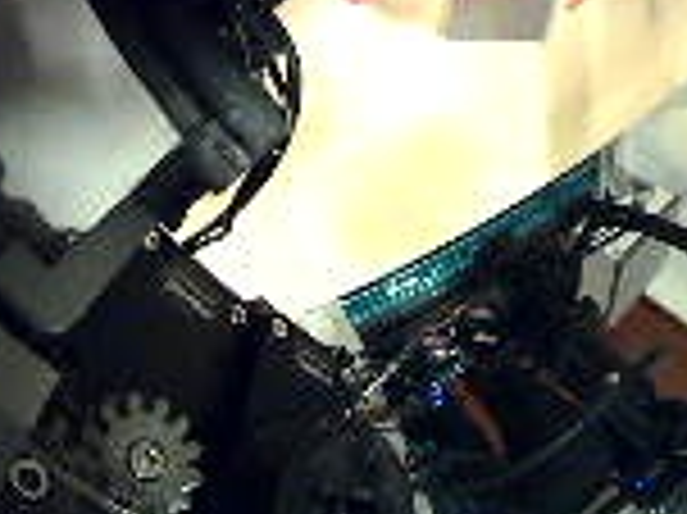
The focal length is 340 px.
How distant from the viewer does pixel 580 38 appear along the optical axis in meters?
0.169

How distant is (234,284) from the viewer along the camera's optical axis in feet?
0.655

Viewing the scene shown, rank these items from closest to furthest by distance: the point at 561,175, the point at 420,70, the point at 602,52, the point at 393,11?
1. the point at 393,11
2. the point at 420,70
3. the point at 602,52
4. the point at 561,175

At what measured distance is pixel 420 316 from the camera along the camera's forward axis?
36.3 centimetres

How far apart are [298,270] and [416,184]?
3.34 inches

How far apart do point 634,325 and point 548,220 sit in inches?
53.24

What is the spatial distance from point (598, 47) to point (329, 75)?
0.686 feet

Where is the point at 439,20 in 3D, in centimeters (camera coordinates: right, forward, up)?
(4.8, 13.7, 11.3)

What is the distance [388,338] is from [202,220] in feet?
0.821

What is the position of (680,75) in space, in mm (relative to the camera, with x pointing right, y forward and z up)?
(381, 239, 160)

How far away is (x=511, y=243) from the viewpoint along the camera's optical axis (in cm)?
34.8

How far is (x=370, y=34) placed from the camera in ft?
0.437

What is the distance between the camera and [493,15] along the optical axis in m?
0.143

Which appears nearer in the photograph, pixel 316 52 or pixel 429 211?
pixel 316 52

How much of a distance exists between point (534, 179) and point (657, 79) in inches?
7.72

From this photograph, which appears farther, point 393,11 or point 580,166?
point 580,166

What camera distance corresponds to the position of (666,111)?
0.830 feet

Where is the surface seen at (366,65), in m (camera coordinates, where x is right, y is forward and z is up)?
(0.010, 0.142, 0.087)

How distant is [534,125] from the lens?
0.655 ft

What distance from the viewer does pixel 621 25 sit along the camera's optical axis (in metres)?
0.173

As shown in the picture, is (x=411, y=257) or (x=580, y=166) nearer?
(x=411, y=257)

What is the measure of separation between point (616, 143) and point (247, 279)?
386mm

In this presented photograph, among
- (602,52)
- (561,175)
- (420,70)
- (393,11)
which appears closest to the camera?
(393,11)
